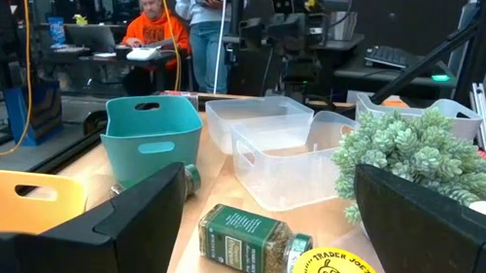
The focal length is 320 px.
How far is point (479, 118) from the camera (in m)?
0.522
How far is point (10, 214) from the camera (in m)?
0.321
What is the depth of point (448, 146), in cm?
28.9
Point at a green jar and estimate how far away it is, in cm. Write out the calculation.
Pixel: (241, 237)
Edges: (242, 269), (262, 217)
Size in the image = √((262 - 242)² + (269 - 217)²) = 56 px
True size ≈ 5.3 cm
Depth = focal length × true size / size in the image = 320 × 5.3 / 56 = 30.3 cm
